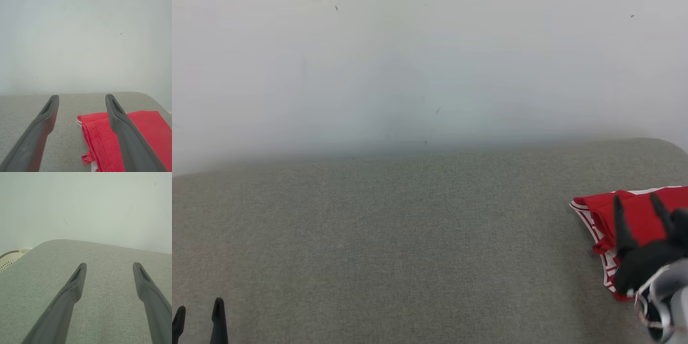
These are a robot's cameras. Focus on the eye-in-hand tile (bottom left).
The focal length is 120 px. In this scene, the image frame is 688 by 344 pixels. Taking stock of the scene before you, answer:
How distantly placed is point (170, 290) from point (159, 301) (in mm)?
230

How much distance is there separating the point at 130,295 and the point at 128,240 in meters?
0.434

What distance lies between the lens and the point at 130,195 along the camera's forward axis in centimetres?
50.5

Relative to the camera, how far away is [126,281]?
262 mm

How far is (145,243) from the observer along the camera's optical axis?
58.1 centimetres

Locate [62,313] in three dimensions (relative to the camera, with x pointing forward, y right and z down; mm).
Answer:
(69, -13, 32)

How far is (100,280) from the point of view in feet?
0.882

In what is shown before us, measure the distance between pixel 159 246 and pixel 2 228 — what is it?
906 millimetres

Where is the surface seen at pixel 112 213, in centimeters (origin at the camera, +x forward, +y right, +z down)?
(56.1, 13.2, -21.8)

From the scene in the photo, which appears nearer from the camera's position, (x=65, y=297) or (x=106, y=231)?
(x=65, y=297)

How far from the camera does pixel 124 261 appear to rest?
33.7 cm

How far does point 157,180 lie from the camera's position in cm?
45.2

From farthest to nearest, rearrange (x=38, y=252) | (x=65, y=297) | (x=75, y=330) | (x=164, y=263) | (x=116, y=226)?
(x=116, y=226) > (x=38, y=252) > (x=164, y=263) > (x=75, y=330) > (x=65, y=297)

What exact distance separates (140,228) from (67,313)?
0.592m

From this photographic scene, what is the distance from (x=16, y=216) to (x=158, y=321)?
2.660 feet

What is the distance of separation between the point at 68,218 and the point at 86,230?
0.106 m

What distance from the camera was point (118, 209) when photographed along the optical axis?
546 millimetres

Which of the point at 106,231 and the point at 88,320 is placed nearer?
the point at 88,320

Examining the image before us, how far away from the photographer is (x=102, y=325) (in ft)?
0.595

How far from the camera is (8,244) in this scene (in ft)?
2.672

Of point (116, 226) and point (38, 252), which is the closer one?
point (38, 252)

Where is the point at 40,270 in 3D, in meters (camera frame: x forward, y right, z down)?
(0.314, -0.112, 0.031)

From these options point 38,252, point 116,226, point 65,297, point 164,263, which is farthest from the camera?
point 116,226
